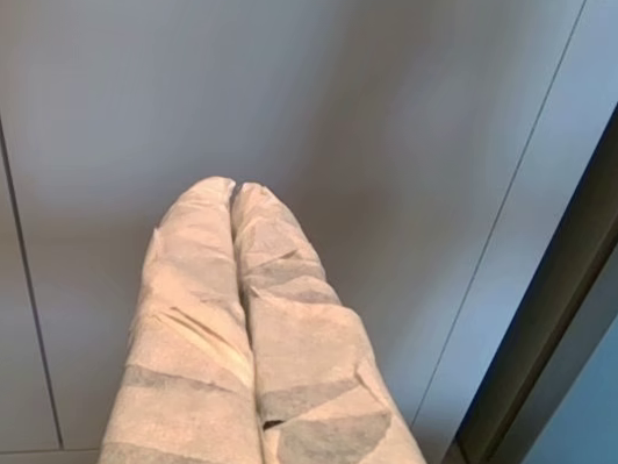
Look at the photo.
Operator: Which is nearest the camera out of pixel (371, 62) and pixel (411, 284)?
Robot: pixel (371, 62)
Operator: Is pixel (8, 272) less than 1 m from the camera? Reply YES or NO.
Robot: YES
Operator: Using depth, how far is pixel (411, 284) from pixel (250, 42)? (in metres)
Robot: 0.345
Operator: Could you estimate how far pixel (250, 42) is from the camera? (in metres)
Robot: 0.577
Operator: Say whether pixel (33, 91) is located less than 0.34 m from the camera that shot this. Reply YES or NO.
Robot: NO
